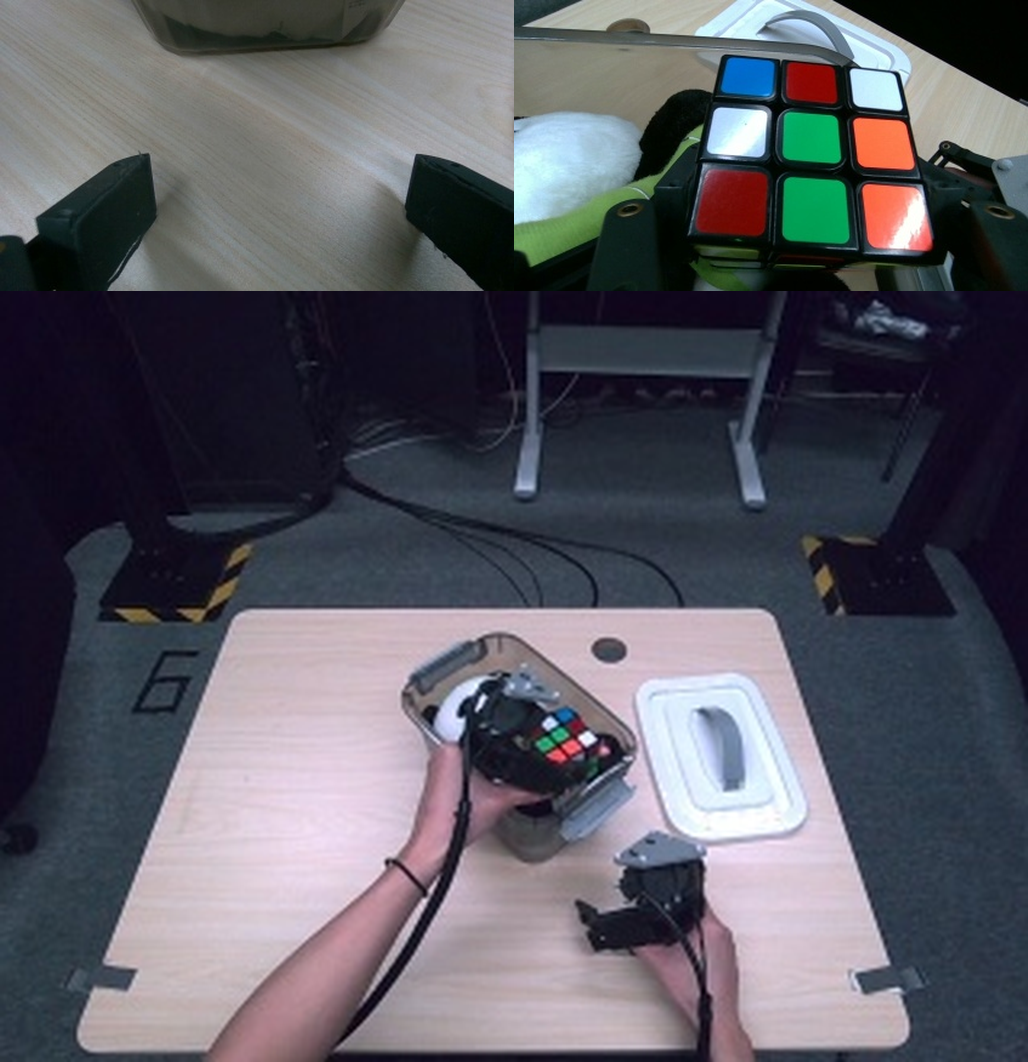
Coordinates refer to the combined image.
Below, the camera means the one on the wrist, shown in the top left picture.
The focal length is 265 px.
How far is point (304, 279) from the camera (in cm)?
8.7
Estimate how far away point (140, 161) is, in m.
0.07
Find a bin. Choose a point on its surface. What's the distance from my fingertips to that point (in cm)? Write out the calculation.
Where the fingertips would meet: at (277, 160), depth ≈ 11.2 cm
Bin: at (261, 23), depth ≈ 11.4 cm
Forward = object depth - fingertip depth = 11.4 - 11.2 = 0.2 cm
Right of the fingertips ≈ -0.7 cm
Down from the fingertips ≈ -5.9 cm
Distance = √(forward² + right² + down²) = √(0.2² + (-0.7)² + (-5.9)²) = 5.9 cm
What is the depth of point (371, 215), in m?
0.10
